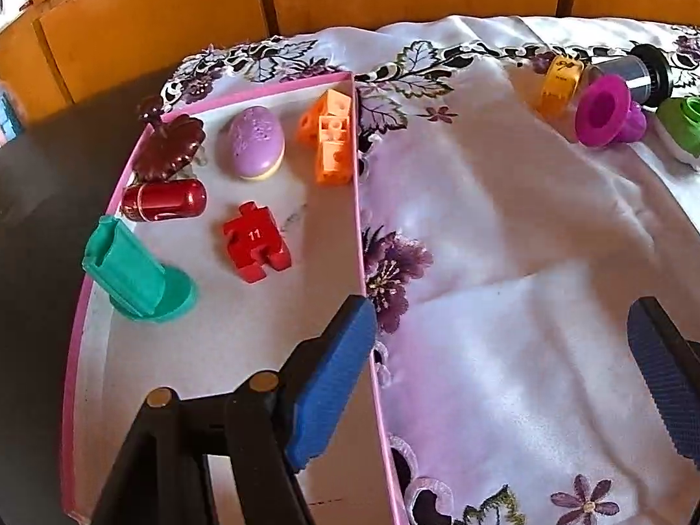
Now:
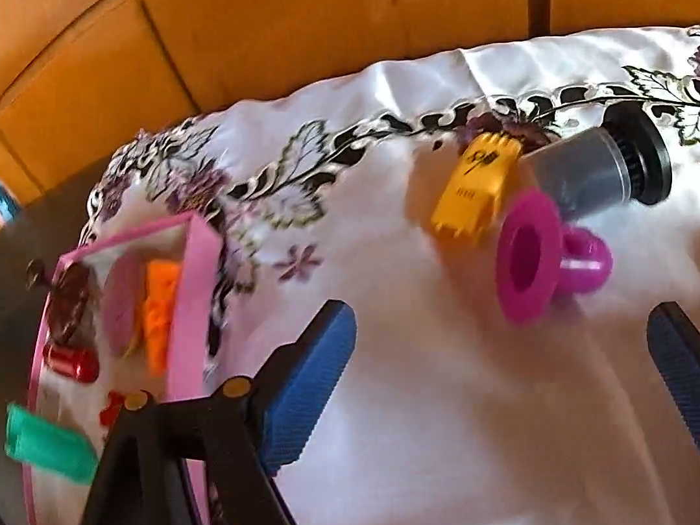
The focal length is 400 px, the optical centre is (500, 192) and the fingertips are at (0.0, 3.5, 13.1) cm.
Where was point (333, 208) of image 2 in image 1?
[456, 88]
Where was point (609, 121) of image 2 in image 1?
[637, 55]
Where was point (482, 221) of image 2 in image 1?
[569, 97]
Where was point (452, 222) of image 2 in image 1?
[555, 92]
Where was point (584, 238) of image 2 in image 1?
[632, 105]
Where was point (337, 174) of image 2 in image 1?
[452, 72]
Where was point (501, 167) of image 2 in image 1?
[577, 70]
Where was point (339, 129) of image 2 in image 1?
[445, 47]
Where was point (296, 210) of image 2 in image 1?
[424, 88]
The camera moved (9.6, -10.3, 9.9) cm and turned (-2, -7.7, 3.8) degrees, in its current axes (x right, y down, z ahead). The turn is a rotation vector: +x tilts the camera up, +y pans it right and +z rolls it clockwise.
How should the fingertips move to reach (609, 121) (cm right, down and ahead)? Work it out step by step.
Same point in image 1: (637, 55)
Lens distortion: too large to triangulate
Depth ~ 19.4 cm
Right of the camera ~ 5.5 cm
Down from the camera ~ -3.6 cm
From the fingertips = (right, down, depth) - fingertips = (5.5, -3.6, 19.4) - (0.0, 3.5, 13.1) = (5.5, -7.1, 6.3) cm
Between the fingers? no
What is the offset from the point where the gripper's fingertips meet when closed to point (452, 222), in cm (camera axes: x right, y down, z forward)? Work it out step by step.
Same point in image 1: (555, 92)
Lens distortion: small
Corrected for the turn = (555, 92) rotated by (2, 7.7, -3.8) degrees = (604, 69)
Shift in y = 69 - 222 = -153 px
Pixels from centre = 69 - 192 = -123 px
Depth = (focal length * move down - pixels from centre * move ahead) / shift = (400 * (-10.3) - (-123) * 9.9) / (-153) = (-4120 - (-1217.7)) / (-153) = -2902.3 / (-153) = 19.0 cm
Right of the camera = (x - centre x) * depth / focal length = (452 - 500) * 19.0 / 400 = -2.3 cm
Down from the camera = (y - centre y) * depth / focal length = (222 - 192) * 19.0 / 400 = 1.4 cm
From the fingertips = (right, down, depth) - fingertips = (-2.3, 1.4, 19.0) - (0.0, 3.5, 13.1) = (-2.3, -2.1, 5.9) cm
Between the fingers? no
